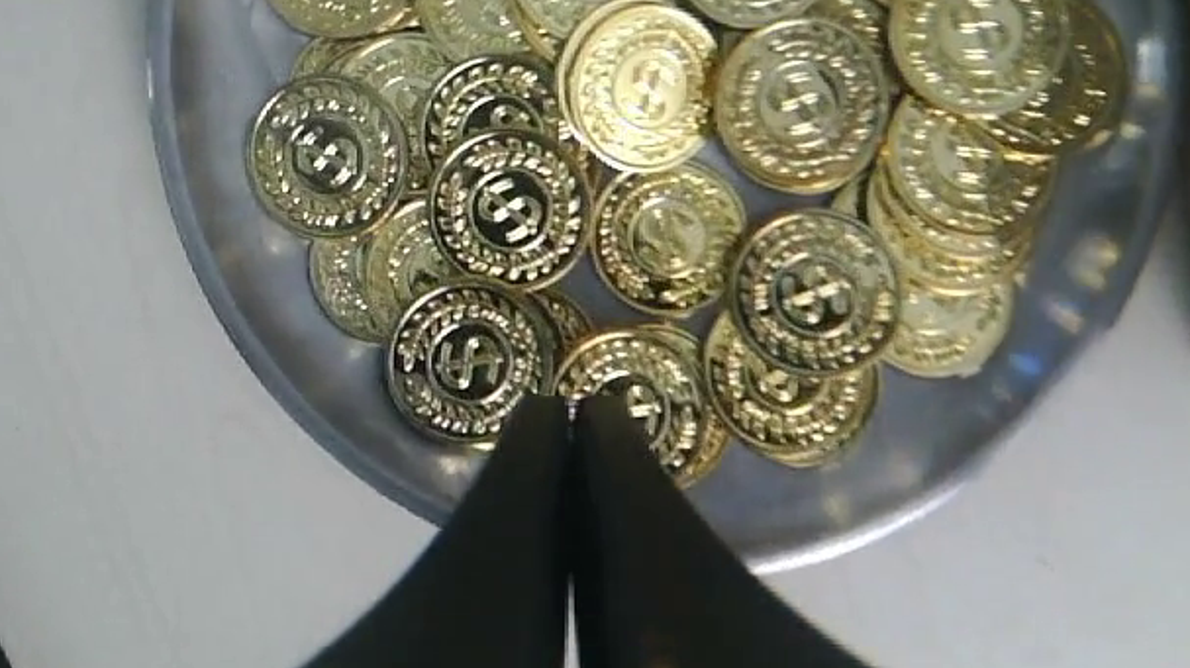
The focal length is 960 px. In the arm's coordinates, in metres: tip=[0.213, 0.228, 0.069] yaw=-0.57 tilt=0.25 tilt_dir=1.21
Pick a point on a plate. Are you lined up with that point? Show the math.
Plate: at (222, 51)
Where the gripper would land: (583, 314)
Offset right in the image ≈ -0.076 m
Offset up in the image ≈ 0.054 m
Image right, in the arm's axes = (cos(yaw), sin(yaw)) = (cos(-0.57), sin(-0.57)) = (0.842, -0.540)
Image up, in the arm's axes = (-sin(yaw), cos(yaw)) = (0.540, 0.842)
Move = offset right × image right + offset up × image up = -0.076 × (0.842, -0.540) + 0.054 × (0.540, 0.842) = (-0.035, 0.087) m
Target = tip + move = (0.213, 0.228) + (-0.035, 0.087) = (0.178, 0.315) m
Distance to move = √((-0.035)² + 0.087²) = 0.094 m
Lined up (within 0.02 m)? 0.094 ≥ 0.02, so no
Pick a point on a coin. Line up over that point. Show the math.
Coin: at (326, 145)
Where the gripper would land: (583, 314)
Offset right in the image ≈ -0.053 m
Offset up in the image ≈ 0.035 m
Image right, in the arm's axes = (cos(yaw), sin(yaw)) = (cos(-0.57), sin(-0.57)) = (0.842, -0.540)
Image up, in the arm's axes = (-sin(yaw), cos(yaw)) = (0.540, 0.842)
Move = offset right × image right + offset up × image up = -0.053 × (0.842, -0.540) + 0.035 × (0.540, 0.842) = (-0.026, 0.058) m
Target = tip + move = (0.213, 0.228) + (-0.026, 0.058) = (0.187, 0.286) m
Distance to move = √((-0.026)² + 0.058²) = 0.064 m
Lined up before the move (within 0.02 m)? 0.064 ≥ 0.02, so no
